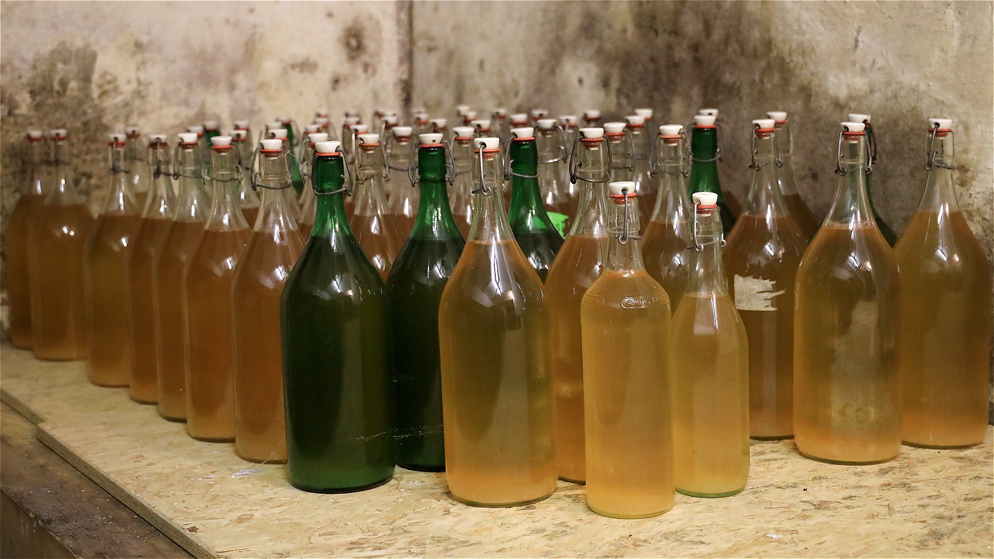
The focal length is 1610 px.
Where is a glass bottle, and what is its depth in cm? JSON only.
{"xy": [495, 358], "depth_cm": 160.8}
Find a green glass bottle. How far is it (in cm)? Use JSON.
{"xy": [337, 350], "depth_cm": 166.7}
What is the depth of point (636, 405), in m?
1.577
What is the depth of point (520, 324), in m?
1.606
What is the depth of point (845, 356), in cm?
170.9
